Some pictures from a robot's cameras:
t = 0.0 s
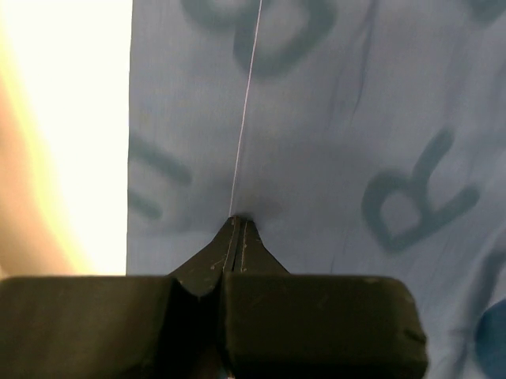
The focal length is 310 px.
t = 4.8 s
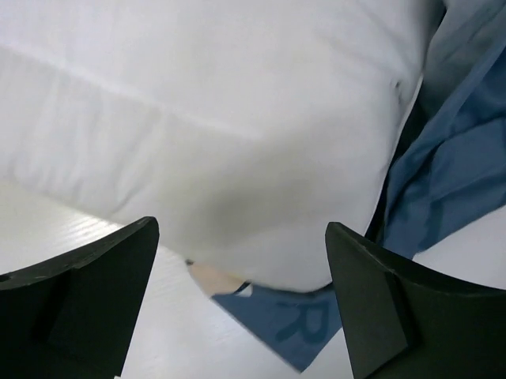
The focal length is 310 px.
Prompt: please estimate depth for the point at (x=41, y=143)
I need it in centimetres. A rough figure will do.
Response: About 21 centimeters

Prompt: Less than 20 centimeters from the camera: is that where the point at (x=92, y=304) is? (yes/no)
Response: Yes

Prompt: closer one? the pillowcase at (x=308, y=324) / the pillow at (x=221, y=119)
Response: The pillow

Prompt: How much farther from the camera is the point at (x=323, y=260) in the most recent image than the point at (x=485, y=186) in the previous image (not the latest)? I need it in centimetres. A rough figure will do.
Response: 8 centimeters

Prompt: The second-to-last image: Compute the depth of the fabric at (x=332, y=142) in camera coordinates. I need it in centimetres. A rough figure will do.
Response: About 14 centimeters

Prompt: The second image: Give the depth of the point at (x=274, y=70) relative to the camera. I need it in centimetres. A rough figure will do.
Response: About 21 centimeters

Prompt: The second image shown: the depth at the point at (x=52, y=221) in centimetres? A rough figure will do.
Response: About 29 centimeters

